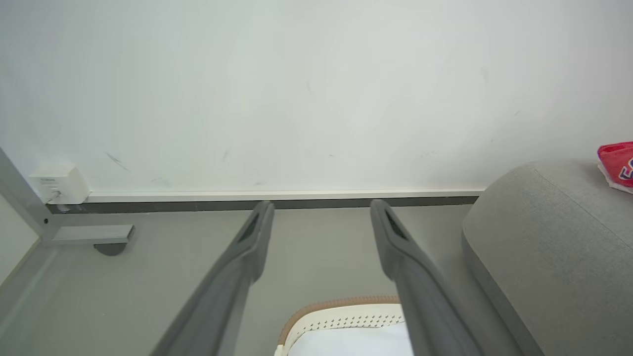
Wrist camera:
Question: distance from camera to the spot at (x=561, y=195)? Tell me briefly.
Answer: Roughly 42 centimeters.

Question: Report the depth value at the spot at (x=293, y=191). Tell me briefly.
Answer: 73 centimeters, roughly.

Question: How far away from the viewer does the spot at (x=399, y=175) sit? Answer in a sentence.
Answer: It's 75 centimeters away.

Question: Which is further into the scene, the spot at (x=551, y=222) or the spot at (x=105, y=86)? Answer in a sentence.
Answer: The spot at (x=105, y=86) is further.

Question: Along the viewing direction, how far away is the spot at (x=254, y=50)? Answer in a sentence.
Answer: I'd say 48 centimeters.

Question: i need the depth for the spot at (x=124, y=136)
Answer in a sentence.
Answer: The spot at (x=124, y=136) sits about 55 centimeters away.

